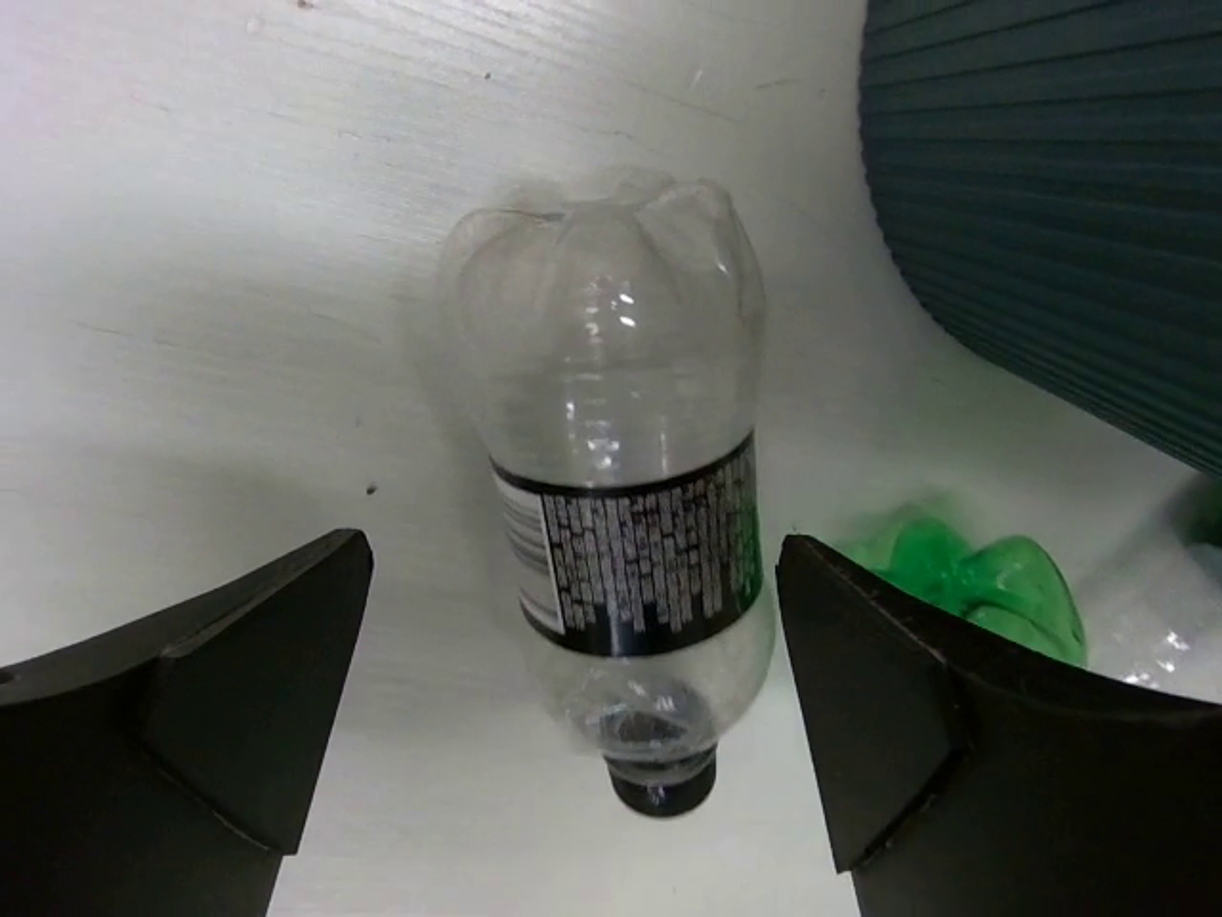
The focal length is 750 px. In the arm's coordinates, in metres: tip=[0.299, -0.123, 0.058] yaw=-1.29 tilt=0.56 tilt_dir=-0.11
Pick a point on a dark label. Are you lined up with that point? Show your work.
Dark label: pixel (631, 572)
Going straight down, the gripper lands at: (569, 550)
Error right in the image ≈ 0.010 m
Error up in the image ≈ 0.001 m
Image right, in the arm's axes = (cos(yaw), sin(yaw)) = (cos(-1.29), sin(-1.29)) = (0.277, -0.961)
Image up, in the arm's axes = (-sin(yaw), cos(yaw)) = (0.961, 0.277)
Move = error right · image right + error up · image up = 0.010 · (0.277, -0.961) + 0.001 · (0.961, 0.277) = (0.004, -0.009) m
Goal = tip + move = (0.299, -0.123) + (0.004, -0.009) = (0.303, -0.132) m
Length of the move = √(0.004² + (-0.009)²) = 0.010 m
Lined up (within 0.02 m)? 0.010 < 0.02, so yes
